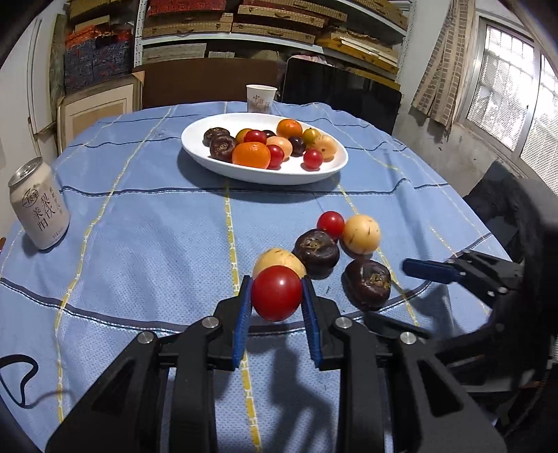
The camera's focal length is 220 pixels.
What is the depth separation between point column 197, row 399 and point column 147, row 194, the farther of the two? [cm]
17.8 centimetres

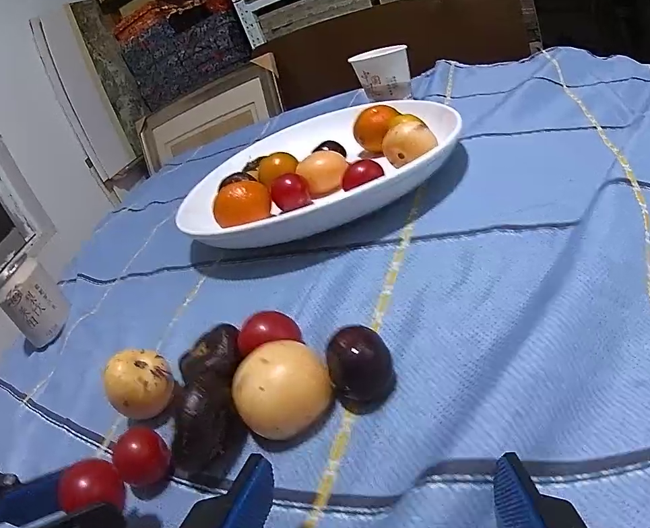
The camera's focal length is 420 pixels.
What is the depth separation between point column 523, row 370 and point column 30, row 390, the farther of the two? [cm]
16.4 centimetres

